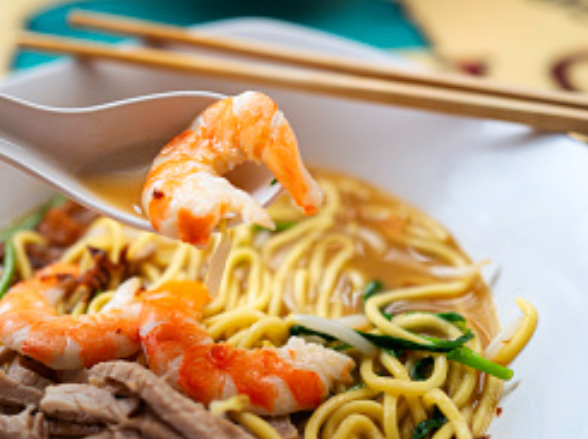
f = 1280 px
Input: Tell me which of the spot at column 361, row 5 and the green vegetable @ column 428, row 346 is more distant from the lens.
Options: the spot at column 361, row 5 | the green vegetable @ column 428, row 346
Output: the spot at column 361, row 5
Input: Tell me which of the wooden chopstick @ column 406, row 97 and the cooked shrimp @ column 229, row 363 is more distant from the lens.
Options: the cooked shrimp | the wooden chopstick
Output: the wooden chopstick
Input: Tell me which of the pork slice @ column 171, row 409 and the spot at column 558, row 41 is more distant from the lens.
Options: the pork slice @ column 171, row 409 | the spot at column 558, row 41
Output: the spot at column 558, row 41
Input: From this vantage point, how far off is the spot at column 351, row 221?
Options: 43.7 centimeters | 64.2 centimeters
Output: 43.7 centimeters
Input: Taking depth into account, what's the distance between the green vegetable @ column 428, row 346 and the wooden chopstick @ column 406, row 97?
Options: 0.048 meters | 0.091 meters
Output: 0.091 meters
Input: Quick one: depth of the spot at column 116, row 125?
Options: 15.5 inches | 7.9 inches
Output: 15.5 inches
